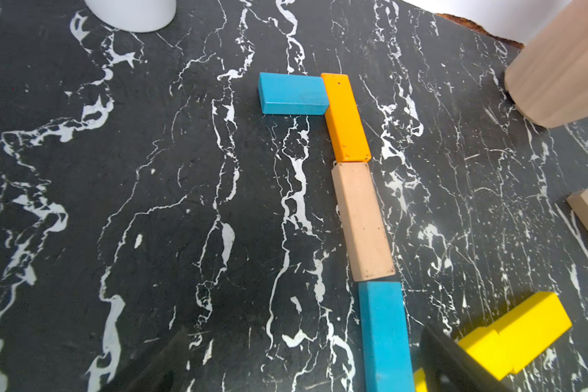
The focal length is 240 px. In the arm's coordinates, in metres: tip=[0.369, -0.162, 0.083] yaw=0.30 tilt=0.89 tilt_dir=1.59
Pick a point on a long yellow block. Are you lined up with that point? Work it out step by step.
Long yellow block: pixel (505, 344)
Going straight down, the gripper lands at: (270, 323)
Offset right in the image ≈ 0.184 m
Offset up in the image ≈ -0.018 m
Image right, in the arm's axes = (cos(yaw), sin(yaw)) = (cos(0.30), sin(0.30)) = (0.955, 0.296)
Image up, in the arm's axes = (-sin(yaw), cos(yaw)) = (-0.296, 0.955)
Move = offset right × image right + offset up × image up = 0.184 × (0.955, 0.296) + (-0.018) × (-0.296, 0.955) = (0.181, 0.037) m
New position = tip + move = (0.369, -0.162) + (0.181, 0.037) = (0.550, -0.125) m
Distance to move = √(0.181² + 0.037²) = 0.185 m
Lined up (within 0.02 m)? 0.185 ≥ 0.02, so no
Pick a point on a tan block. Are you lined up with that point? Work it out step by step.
Tan block: pixel (367, 245)
Going straight down, the gripper lands at: (270, 323)
Offset right in the image ≈ 0.069 m
Offset up in the image ≈ 0.050 m
Image right, in the arm's axes = (cos(yaw), sin(yaw)) = (cos(0.30), sin(0.30)) = (0.955, 0.296)
Image up, in the arm's axes = (-sin(yaw), cos(yaw)) = (-0.296, 0.955)
Move = offset right × image right + offset up × image up = 0.069 × (0.955, 0.296) + 0.050 × (-0.296, 0.955) = (0.051, 0.068) m
New position = tip + move = (0.369, -0.162) + (0.051, 0.068) = (0.420, -0.094) m
Distance to move = √(0.051² + 0.068²) = 0.085 m
Lined up (within 0.02 m)? 0.085 ≥ 0.02, so no
